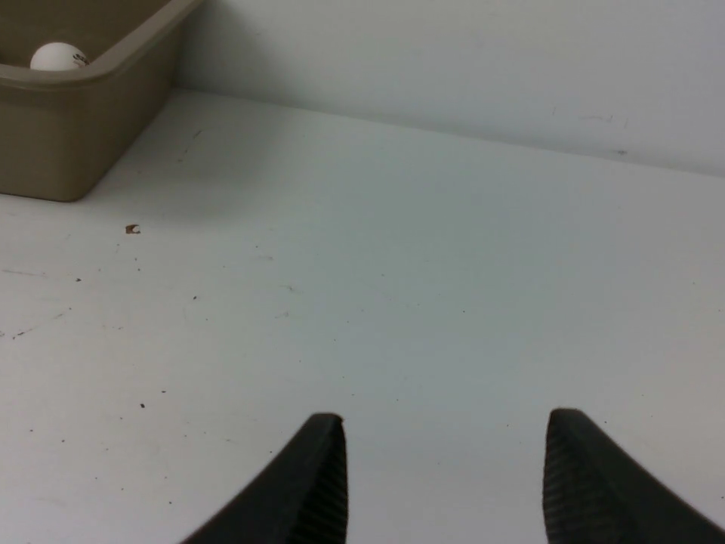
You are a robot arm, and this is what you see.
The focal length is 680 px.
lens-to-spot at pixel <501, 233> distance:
46.0 centimeters
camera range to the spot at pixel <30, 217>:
41.4 centimeters
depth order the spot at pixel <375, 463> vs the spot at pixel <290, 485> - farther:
the spot at pixel <375, 463>
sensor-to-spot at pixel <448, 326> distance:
37.5 centimeters
